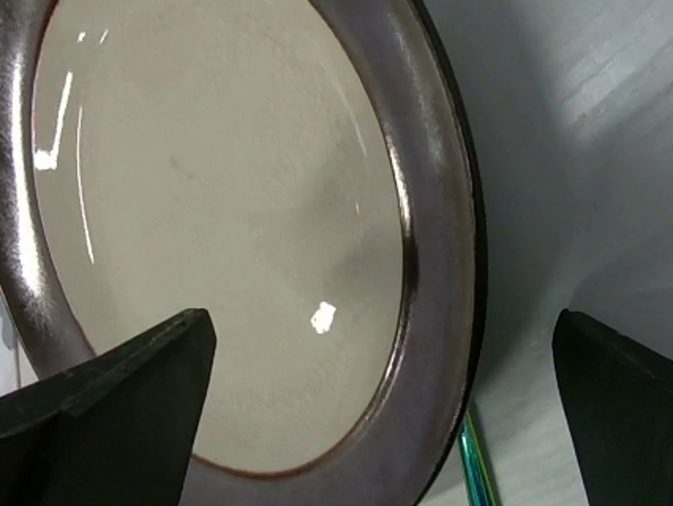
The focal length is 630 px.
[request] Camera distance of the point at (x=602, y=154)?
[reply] 134 mm
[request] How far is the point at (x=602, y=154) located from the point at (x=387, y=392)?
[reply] 80 mm
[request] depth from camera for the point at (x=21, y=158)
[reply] 247 mm
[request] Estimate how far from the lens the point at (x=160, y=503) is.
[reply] 121 mm
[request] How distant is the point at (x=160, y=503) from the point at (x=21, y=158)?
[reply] 176 mm
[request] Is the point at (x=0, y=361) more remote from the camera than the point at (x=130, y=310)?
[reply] yes
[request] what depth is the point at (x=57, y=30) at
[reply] 221 mm
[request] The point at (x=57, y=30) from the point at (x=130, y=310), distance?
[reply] 109 mm
